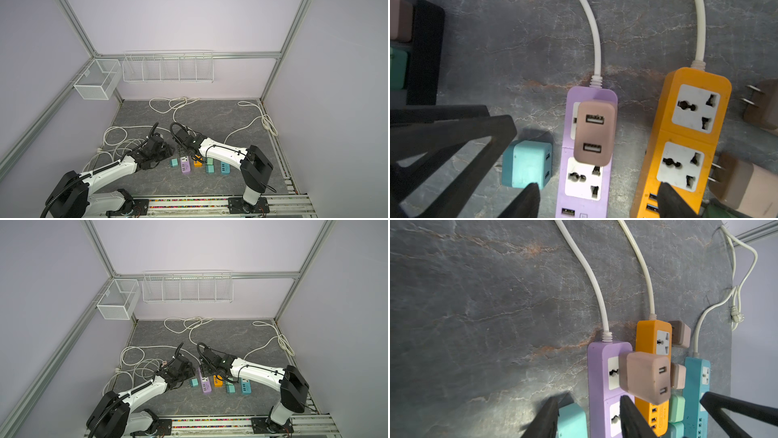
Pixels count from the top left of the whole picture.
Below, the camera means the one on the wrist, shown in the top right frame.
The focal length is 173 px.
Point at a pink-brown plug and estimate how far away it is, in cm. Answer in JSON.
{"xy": [594, 132], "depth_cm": 11.6}
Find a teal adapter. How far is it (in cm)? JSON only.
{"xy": [527, 164], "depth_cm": 17.5}
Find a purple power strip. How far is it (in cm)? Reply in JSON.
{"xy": [599, 212], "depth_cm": 16.0}
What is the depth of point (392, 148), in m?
0.075
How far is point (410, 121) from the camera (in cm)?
10.7
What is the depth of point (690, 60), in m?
0.181
